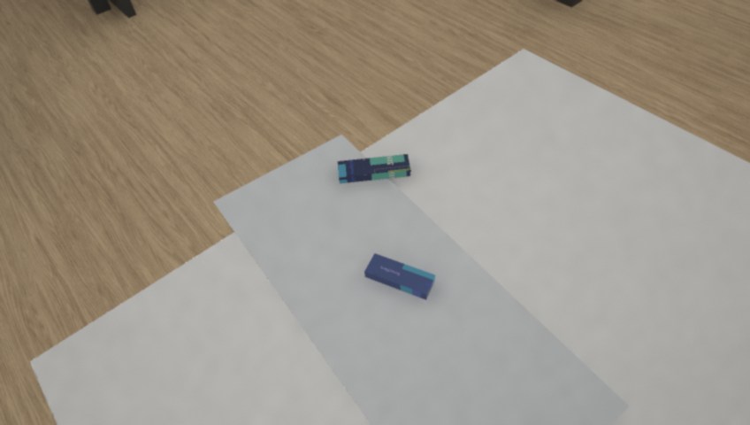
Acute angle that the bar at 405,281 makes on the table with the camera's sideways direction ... 25°
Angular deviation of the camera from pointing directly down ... 39°
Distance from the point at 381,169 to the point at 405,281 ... 21.5 centimetres
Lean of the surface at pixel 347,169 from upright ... 90°
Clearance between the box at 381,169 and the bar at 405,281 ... 15.5 centimetres
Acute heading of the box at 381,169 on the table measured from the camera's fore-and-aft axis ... 88°
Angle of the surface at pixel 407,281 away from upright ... 89°
